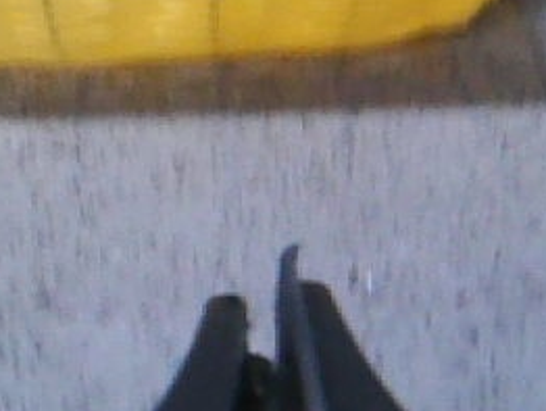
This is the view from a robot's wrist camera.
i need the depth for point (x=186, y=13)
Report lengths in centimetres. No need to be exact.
approximately 29 cm
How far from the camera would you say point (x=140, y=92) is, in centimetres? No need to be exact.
approximately 30 cm
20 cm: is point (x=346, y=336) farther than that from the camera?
no
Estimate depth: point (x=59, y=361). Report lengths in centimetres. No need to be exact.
approximately 22 cm
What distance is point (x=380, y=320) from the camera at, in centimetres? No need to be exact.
approximately 22 cm
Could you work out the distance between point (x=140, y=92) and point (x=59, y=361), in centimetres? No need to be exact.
approximately 11 cm
